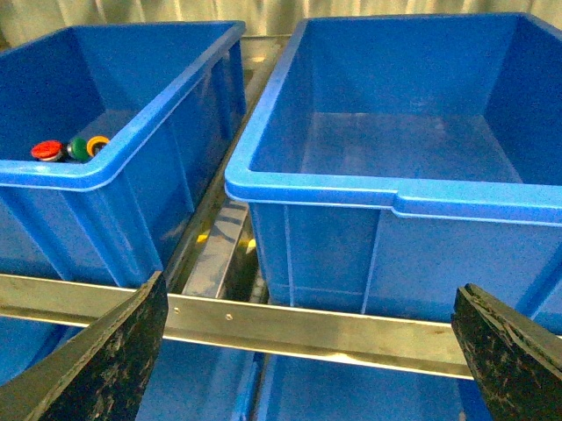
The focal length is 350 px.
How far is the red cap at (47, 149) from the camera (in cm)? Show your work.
Real size ~ 4.7 cm
Edge pixels: (32, 149), (61, 149)
Size in pixels = 61 - 32 = 29 px
Distance from the camera = focal length * real size / size in pixels = 350 * 4.7 / 29 = 56.7 cm
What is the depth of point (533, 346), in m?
0.072
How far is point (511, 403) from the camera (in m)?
0.078
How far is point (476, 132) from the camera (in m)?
0.628
